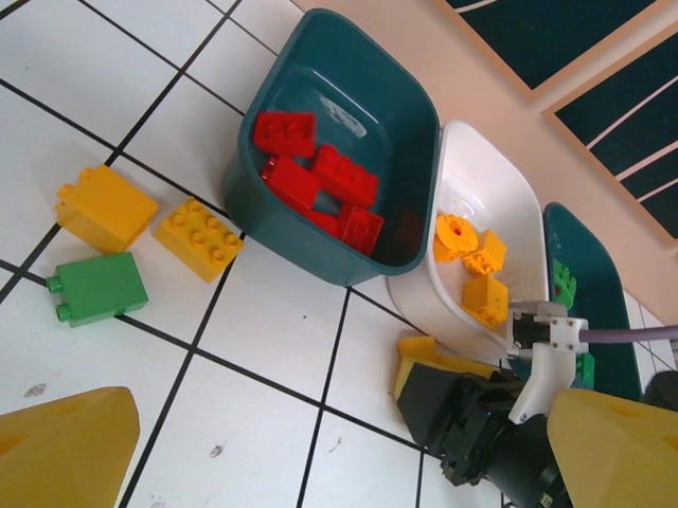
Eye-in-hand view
### Give me the width of the red lego @ <344, 180>, please.
0.036 m

### Estimate the camera's range to the white container @ <481, 187>.
0.503 m

### Compute the depth of the red lego @ <344, 180> in camera coordinates.
0.365 m

